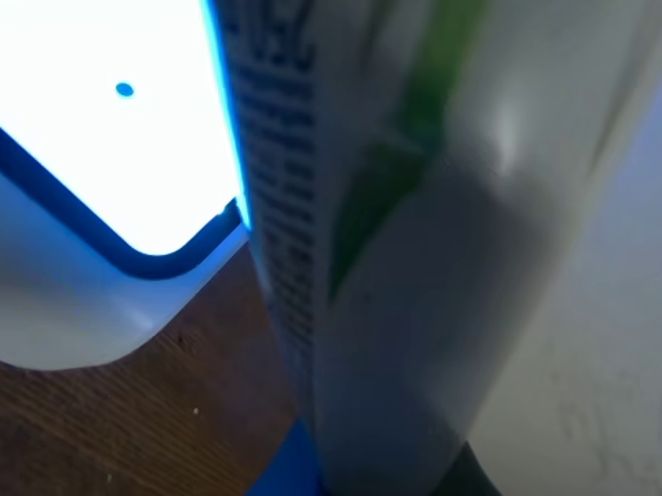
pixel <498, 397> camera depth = 32 cm
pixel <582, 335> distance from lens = 24 cm
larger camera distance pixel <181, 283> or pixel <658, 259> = pixel <658, 259>
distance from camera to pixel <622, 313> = 21 cm
